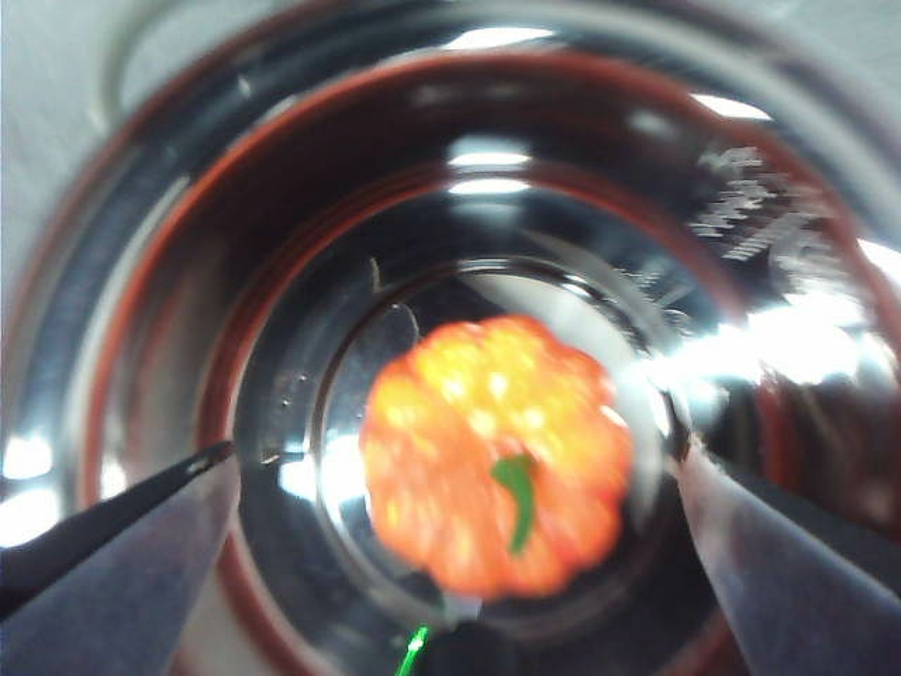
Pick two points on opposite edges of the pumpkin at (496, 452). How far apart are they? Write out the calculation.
True size ≈ 7.2 cm
Edge pixels: (479, 322), (515, 595)
Apparent size = √((515 − 479)² + (595 − 322)²) = 275 px
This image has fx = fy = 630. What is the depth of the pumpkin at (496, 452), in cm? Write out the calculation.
Distance from the camera = focal length × true size / apparent size = 630 × 7.2 / 275 = 16.5 cm
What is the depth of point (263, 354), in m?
0.222
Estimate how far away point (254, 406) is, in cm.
21.9
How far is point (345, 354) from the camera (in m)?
0.246
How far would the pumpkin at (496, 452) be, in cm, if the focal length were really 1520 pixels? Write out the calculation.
Distance from the camera = focal length × true size / apparent size = 1520 × 7.2 / 275 = 39.8 cm
